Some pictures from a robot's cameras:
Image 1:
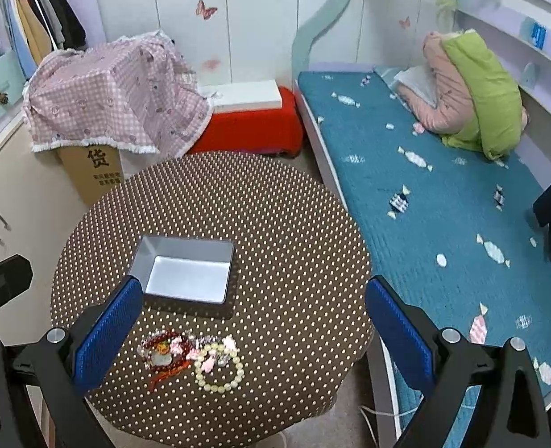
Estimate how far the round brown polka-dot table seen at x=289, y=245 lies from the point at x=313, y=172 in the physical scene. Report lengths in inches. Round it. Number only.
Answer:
45
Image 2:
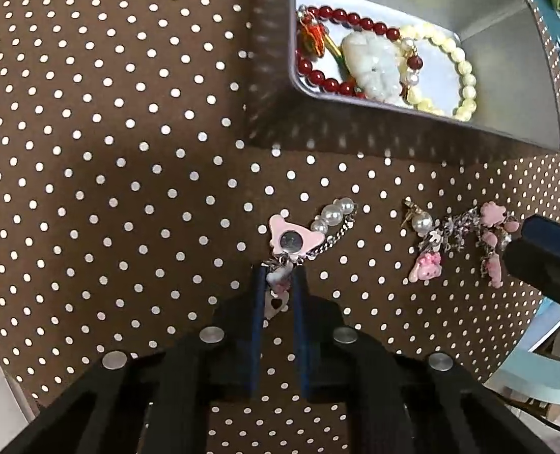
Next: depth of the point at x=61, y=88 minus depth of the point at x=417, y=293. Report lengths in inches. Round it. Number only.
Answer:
-2
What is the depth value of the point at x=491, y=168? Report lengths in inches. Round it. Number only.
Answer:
6
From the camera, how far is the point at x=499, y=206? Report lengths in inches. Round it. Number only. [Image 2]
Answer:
6
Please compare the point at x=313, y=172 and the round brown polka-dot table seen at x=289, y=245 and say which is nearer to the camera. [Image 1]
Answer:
round brown polka-dot table seen at x=289, y=245
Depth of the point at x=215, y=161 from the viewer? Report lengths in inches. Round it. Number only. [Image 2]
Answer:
5
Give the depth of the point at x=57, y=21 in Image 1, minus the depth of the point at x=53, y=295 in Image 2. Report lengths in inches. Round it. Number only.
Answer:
25
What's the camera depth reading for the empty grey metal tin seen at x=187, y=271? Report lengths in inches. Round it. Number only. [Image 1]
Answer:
16
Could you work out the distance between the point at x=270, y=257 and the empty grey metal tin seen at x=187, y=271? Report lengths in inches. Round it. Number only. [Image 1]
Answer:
5
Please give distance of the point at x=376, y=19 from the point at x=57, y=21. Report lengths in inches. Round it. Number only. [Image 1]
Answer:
71
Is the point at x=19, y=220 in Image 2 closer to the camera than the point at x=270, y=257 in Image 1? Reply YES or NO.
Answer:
YES.
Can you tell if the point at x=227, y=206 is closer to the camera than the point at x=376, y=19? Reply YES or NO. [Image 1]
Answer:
YES.
